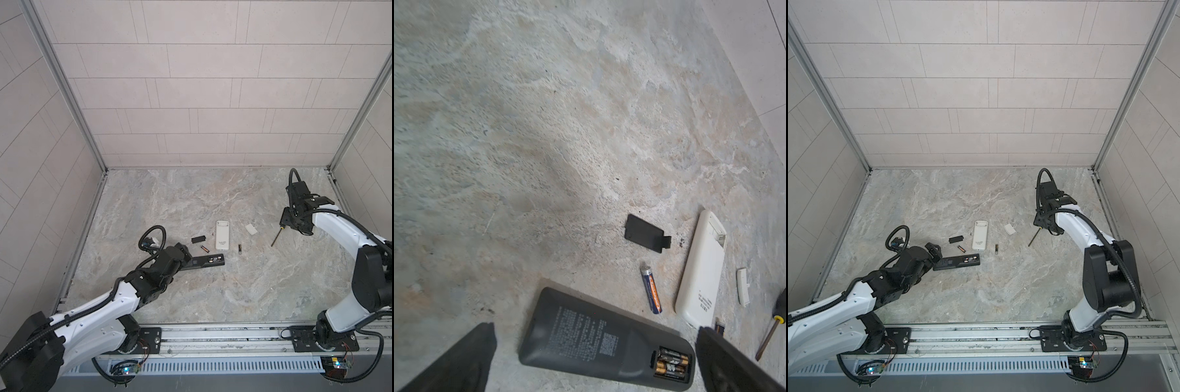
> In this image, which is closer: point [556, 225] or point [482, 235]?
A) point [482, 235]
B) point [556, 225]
A
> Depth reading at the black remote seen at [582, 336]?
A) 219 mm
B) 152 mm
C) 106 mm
B
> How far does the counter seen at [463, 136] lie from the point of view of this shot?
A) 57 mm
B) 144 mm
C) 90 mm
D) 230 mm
B
